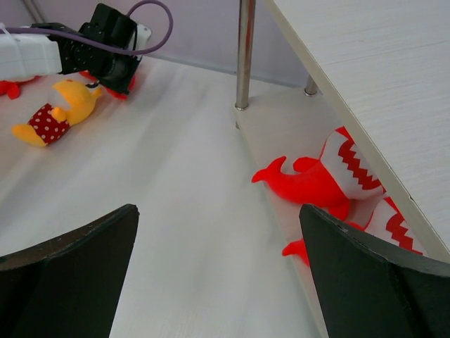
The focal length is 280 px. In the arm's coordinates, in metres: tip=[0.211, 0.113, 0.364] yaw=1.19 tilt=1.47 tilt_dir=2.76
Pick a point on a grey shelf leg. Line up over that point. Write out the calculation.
Grey shelf leg: at (242, 87)
Where the gripper would land: (222, 306)
Gap right in the image ≈ 0.039 m
Gap up in the image ≈ 0.373 m
Image right, in the arm's axes = (cos(yaw), sin(yaw)) = (cos(1.19), sin(1.19)) = (0.372, 0.928)
Image up, in the arm's axes = (-sin(yaw), cos(yaw)) = (-0.928, 0.372)
Move = gap right × image right + gap up × image up = 0.039 × (0.372, 0.928) + 0.373 × (-0.928, 0.372) = (-0.332, 0.175) m
Goal = tip + move = (0.211, 0.113) + (-0.332, 0.175) = (-0.121, 0.288) m
Distance to move = √((-0.332)² + 0.175²) = 0.375 m
Lined up to begin with (within 0.02 m)? 0.375 ≥ 0.02, so no
